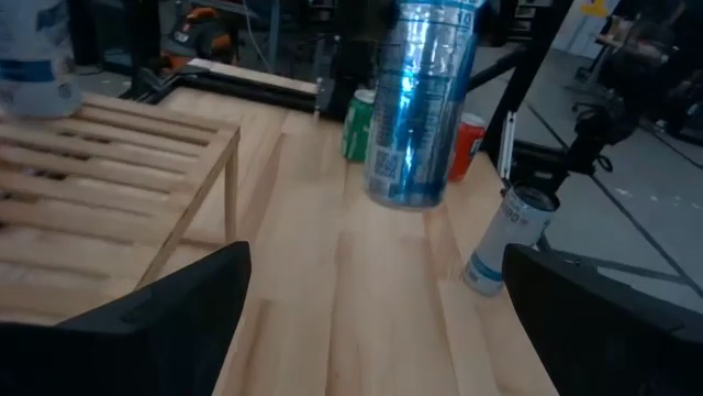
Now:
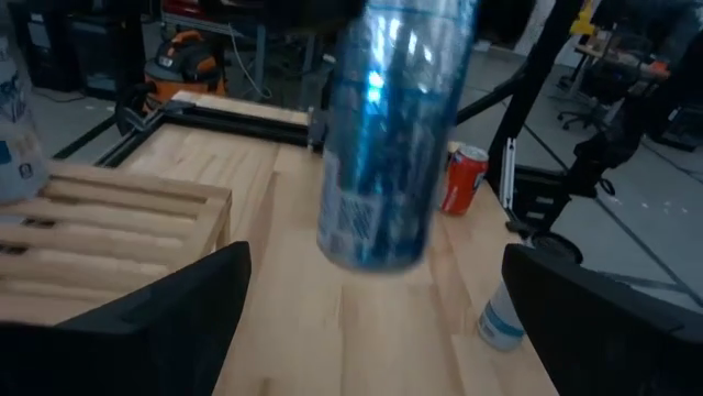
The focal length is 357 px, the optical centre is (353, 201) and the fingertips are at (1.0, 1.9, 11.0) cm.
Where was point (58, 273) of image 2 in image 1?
[76, 179]
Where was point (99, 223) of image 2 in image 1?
[121, 141]
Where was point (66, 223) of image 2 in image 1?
[96, 139]
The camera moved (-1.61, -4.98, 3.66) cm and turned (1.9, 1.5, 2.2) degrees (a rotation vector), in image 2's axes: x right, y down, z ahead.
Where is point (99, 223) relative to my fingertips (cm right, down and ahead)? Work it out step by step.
In image 1: (121, 141)
Lens distortion: small
With the camera's turn undone = (121, 141) rotated by (-1.9, -1.5, -2.2) degrees = (107, 161)
Disparity in y = 161 - 223 = -62 px
Pixels from centre = 161 - 201 = -40 px
Depth = (focal length * move down - pixels from centre * move ahead) / disparity = (357 * (-4.98) - (-40) * 3.66) / (-62) = (-1777.86 - (-146.4)) / (-62) = -1631.46 / (-62) = 26.3 cm
Right of the camera: about -19.0 cm
Down from the camera: about 1.7 cm
Offset = (right, down, depth) - fingertips = (-19.0, 1.7, 26.3) - (1.0, 1.9, 11.0) = (-20.0, -0.2, 15.3) cm
Between the fingers? no
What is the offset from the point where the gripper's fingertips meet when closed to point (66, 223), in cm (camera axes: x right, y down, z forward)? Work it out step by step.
In image 1: (96, 139)
Lens distortion: small
With the camera's turn undone = (96, 139) rotated by (-1.9, -1.5, -2.2) degrees = (81, 160)
Disparity in y = 160 - 223 = -63 px
Pixels from centre = 160 - 201 = -41 px
Depth = (focal length * move down - pixels from centre * move ahead) / disparity = (357 * (-4.98) - (-41) * 3.66) / (-63) = (-1777.86 - (-150.06)) / (-63) = -1627.8 / (-63) = 25.8 cm
Right of the camera: about -21.1 cm
Down from the camera: about 1.6 cm
Offset = (right, down, depth) - fingertips = (-21.1, 1.6, 25.8) - (1.0, 1.9, 11.0) = (-22.1, -0.3, 14.8) cm
Between the fingers? no
